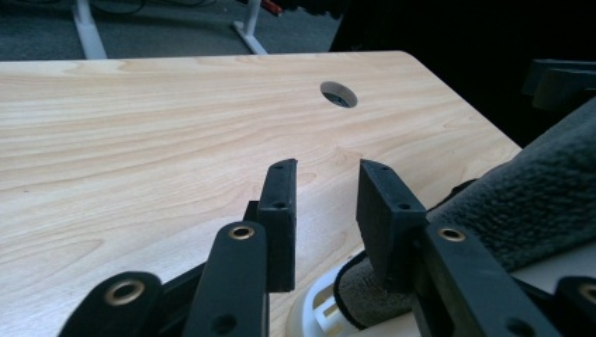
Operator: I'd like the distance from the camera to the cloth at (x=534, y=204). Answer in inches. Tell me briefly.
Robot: The depth of the cloth at (x=534, y=204) is 3.6 inches.
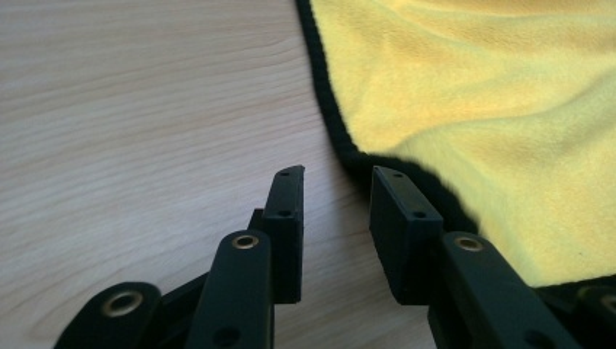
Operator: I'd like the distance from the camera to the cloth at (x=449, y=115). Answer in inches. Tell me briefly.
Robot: The depth of the cloth at (x=449, y=115) is 7.3 inches.
